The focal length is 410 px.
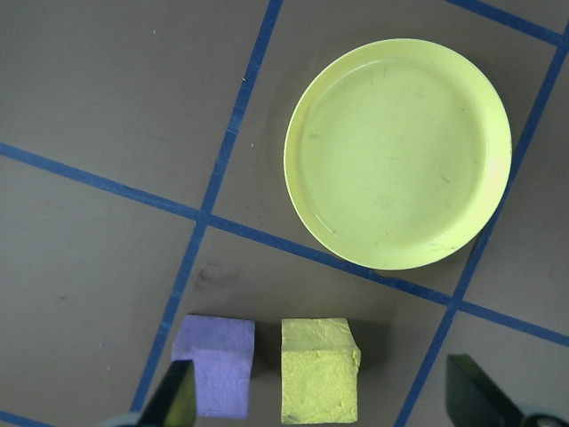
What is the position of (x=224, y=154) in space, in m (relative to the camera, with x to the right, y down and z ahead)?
(-0.053, -0.049, 0.343)

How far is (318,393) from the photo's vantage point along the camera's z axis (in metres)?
0.310

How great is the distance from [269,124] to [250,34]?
0.073 meters

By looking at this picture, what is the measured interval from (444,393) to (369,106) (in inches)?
10.69

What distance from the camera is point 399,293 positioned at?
366 millimetres

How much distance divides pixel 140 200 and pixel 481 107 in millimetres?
292

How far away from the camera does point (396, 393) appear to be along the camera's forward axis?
381mm

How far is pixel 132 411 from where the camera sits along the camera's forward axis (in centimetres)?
37.5

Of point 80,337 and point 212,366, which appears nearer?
point 212,366

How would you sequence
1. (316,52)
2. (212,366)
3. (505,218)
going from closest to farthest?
1. (212,366)
2. (316,52)
3. (505,218)

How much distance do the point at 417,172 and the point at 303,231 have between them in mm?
108

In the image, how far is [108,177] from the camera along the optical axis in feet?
1.123

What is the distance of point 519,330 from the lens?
1.234 ft

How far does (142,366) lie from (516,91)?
402 mm

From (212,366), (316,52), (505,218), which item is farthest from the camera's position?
(505,218)

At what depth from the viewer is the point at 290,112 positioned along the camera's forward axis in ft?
1.112

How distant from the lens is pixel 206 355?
1.007 feet

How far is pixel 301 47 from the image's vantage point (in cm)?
33.2

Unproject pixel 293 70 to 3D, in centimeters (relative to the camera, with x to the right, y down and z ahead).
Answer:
(0.5, -11.6, 33.4)

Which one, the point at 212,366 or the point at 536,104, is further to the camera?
the point at 536,104

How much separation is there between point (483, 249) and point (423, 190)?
0.078 m

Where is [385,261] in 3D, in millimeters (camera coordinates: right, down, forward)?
(82, 40, 345)

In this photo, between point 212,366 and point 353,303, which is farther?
point 353,303
